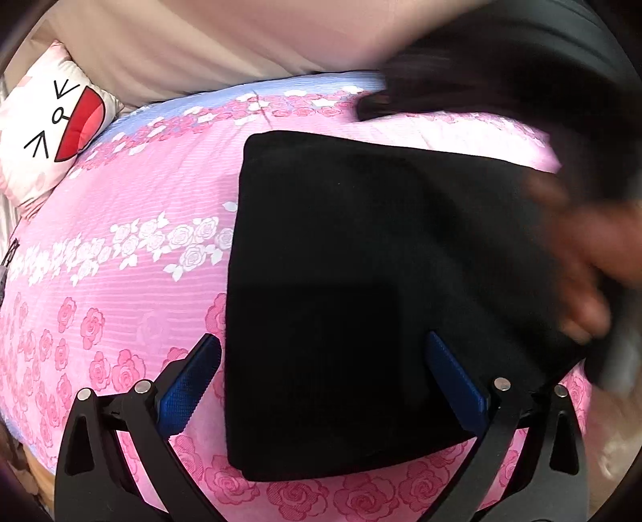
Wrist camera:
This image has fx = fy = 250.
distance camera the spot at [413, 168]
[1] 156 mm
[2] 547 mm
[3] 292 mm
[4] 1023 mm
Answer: 1
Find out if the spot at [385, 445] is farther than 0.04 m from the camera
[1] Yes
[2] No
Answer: 1
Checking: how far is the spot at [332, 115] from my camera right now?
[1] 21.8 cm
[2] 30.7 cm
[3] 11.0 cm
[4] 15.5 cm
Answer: 2
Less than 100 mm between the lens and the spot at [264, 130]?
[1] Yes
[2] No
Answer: 2
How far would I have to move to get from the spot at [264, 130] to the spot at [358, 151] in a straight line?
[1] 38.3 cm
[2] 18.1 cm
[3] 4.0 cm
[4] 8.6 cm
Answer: 2
